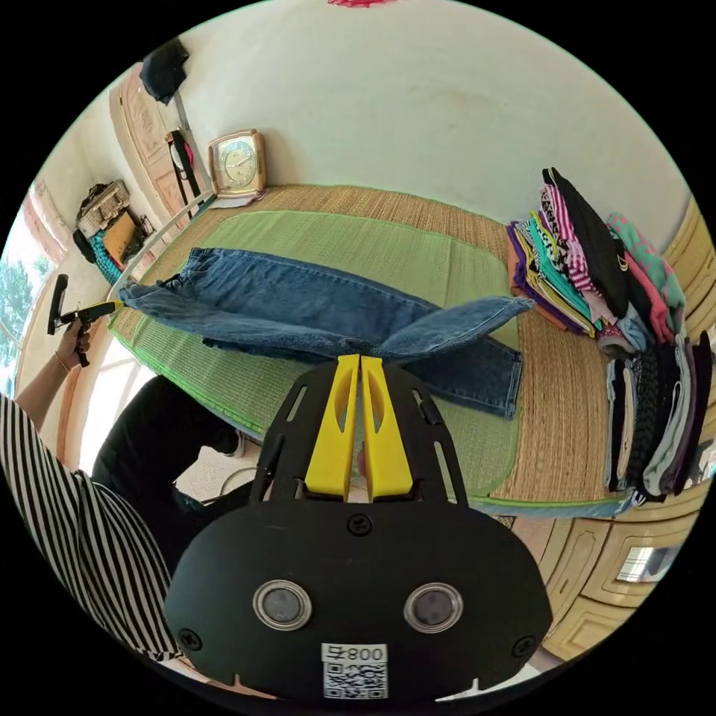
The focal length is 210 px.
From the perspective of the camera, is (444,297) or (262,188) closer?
(444,297)

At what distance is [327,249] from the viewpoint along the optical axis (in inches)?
23.16

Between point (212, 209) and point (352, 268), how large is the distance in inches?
39.03

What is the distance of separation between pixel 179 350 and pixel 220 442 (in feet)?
1.387

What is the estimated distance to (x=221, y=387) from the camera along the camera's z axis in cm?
41.4

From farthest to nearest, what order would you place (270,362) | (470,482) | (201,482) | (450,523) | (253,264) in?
(201,482) > (253,264) > (270,362) > (470,482) > (450,523)

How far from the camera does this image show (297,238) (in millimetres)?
618

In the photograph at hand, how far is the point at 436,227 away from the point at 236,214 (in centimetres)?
87.7

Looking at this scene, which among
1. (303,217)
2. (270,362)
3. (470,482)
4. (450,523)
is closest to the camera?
(450,523)

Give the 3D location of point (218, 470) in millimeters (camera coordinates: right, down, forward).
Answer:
(-763, 569, 894)

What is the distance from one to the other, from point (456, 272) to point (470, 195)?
476mm

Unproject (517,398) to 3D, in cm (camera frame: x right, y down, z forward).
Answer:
(36.5, 7.9, 40.1)

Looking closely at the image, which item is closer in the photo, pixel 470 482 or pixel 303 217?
pixel 470 482

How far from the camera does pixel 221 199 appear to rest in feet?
2.579

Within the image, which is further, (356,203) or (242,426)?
(356,203)

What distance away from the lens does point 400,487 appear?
60mm

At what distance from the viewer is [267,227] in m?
0.658

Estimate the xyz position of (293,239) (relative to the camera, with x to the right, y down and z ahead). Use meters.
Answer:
(-0.226, -0.425, 0.617)

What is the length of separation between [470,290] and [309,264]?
45.9 centimetres

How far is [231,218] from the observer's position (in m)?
0.715

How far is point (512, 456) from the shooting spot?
0.348m

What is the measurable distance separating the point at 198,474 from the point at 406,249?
1477mm

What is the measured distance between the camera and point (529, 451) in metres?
0.348
